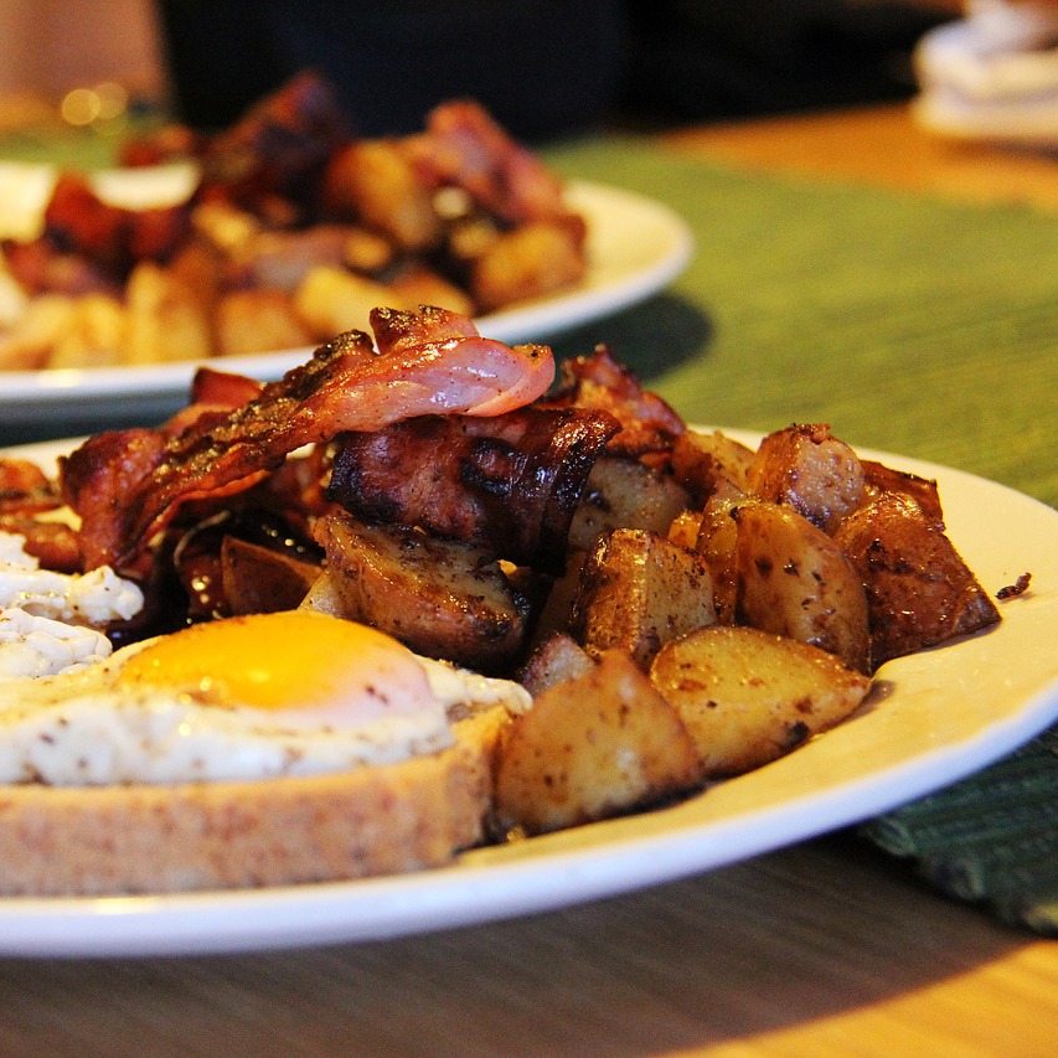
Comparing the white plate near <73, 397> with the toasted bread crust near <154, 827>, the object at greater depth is the white plate.
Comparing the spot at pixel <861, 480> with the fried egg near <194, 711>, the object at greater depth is the spot at pixel <861, 480>.
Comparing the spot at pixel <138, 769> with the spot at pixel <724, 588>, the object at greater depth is the spot at pixel <724, 588>.
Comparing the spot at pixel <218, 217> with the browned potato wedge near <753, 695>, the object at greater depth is the spot at pixel <218, 217>.
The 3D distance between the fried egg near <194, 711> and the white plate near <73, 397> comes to 257mm.
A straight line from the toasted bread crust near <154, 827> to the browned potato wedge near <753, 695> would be 99mm long.
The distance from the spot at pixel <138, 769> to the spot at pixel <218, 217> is 411mm.
